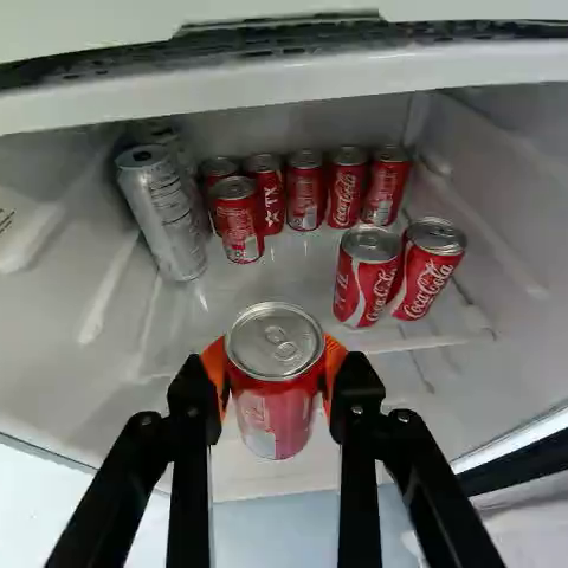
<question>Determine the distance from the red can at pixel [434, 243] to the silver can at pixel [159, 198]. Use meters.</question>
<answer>0.271 meters</answer>
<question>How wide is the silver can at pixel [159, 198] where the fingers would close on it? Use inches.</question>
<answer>2.5 inches</answer>
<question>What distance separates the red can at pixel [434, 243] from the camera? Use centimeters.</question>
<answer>25.0 centimeters</answer>
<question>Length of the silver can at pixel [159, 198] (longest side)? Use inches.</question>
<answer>6.2 inches</answer>
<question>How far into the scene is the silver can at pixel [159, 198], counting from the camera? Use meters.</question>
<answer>0.292 meters</answer>
